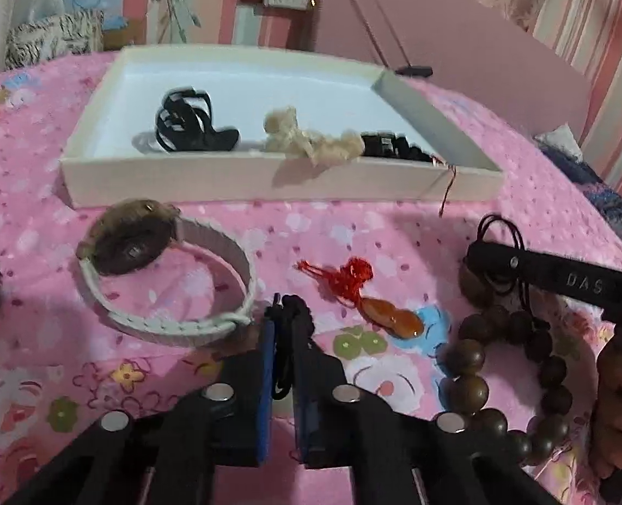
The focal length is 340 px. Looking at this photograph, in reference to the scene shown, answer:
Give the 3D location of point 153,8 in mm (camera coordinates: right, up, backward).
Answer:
(-463, 750, -746)

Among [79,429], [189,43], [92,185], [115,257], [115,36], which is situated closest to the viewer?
[79,429]

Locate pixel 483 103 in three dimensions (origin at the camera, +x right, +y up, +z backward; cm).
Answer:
(77.6, 64.6, -124.3)

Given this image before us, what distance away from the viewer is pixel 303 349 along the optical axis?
0.101m

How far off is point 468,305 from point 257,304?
0.121 m

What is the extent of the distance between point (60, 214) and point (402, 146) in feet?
0.849

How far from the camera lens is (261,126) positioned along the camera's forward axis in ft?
0.866

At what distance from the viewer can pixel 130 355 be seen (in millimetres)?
116

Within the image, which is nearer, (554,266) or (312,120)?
(554,266)

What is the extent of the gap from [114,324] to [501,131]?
56.4 cm

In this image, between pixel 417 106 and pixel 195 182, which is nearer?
pixel 195 182

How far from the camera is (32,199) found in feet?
0.498

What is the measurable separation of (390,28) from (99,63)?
965 mm

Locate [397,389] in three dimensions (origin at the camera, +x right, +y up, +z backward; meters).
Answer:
(0.038, -0.059, -0.135)

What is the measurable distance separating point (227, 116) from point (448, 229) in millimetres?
199

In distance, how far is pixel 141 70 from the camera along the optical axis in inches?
11.64

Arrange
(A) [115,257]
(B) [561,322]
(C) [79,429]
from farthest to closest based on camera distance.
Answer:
(B) [561,322], (A) [115,257], (C) [79,429]

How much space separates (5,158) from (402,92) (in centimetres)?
41.3

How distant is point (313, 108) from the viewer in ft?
1.029

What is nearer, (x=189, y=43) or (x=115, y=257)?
(x=115, y=257)

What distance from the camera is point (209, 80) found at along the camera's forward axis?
0.312 meters

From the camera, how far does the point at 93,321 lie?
0.392 feet

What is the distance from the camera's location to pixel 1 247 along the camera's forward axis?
0.407ft
